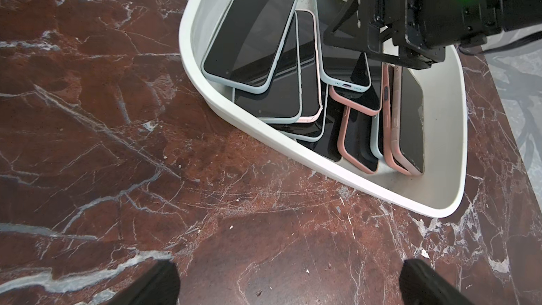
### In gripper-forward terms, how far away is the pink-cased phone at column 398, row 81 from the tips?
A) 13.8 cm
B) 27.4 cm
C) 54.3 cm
B

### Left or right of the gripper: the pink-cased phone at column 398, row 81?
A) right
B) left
A

